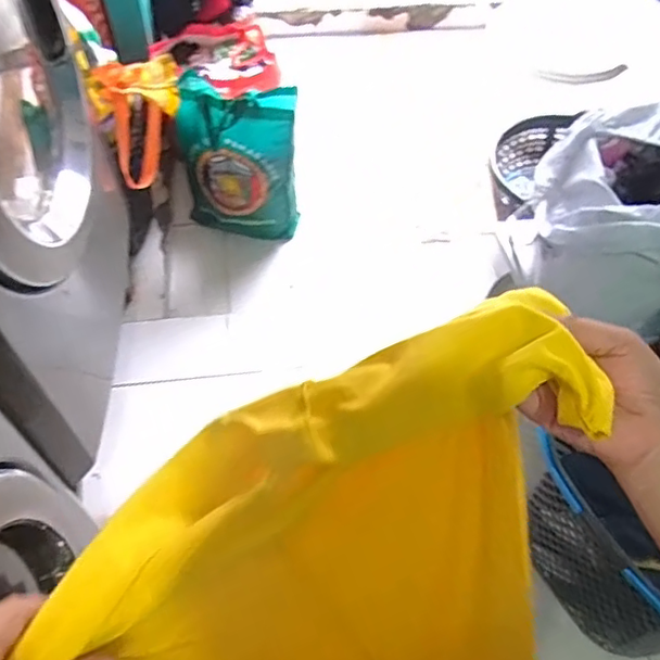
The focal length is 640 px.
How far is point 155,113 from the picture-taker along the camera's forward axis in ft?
4.692

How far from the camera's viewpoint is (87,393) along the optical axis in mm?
1103

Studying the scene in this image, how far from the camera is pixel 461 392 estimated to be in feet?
1.290

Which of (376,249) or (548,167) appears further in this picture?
(376,249)

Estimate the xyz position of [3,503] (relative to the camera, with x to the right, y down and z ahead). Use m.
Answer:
(-0.384, 0.204, 0.751)

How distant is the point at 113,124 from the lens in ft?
4.382

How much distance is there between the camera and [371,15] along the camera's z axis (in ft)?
7.936

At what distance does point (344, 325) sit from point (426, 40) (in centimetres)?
108.0

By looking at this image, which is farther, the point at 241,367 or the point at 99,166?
the point at 241,367

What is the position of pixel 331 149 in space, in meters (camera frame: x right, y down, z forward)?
(0.005, -0.601, 2.126)

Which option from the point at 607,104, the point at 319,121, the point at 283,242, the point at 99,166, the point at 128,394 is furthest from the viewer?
the point at 319,121

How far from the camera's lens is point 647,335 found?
5.401 ft

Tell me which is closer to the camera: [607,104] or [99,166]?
[99,166]

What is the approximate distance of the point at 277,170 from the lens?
1717 mm

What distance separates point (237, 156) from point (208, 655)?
4.605 ft

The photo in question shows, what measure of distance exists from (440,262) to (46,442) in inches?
48.66

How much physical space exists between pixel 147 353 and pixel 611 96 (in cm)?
138.4

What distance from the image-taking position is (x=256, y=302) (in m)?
1.775

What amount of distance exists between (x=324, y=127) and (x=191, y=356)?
0.962m

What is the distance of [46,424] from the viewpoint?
37.45 inches

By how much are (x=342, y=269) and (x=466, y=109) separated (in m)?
0.661

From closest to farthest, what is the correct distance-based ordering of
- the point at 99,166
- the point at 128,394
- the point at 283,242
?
the point at 99,166
the point at 128,394
the point at 283,242

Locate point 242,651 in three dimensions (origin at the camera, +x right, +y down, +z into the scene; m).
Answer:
(-0.064, 0.237, 0.471)
